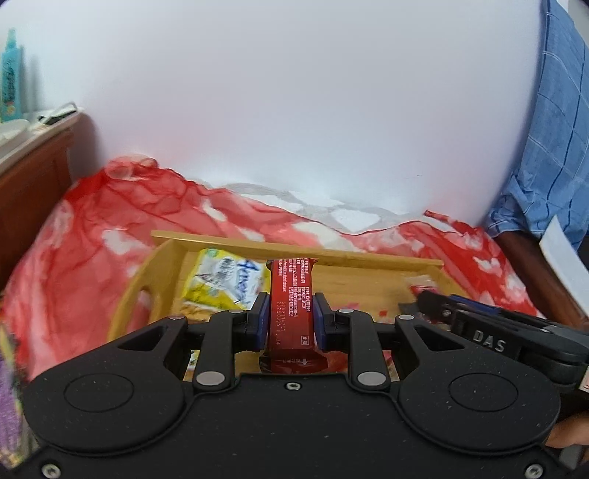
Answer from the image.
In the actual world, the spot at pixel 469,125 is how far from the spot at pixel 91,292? 698 millimetres
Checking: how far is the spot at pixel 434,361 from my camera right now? 62 millimetres
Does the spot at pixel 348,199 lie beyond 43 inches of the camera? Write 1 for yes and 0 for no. 0
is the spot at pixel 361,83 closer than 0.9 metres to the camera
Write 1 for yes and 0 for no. 1
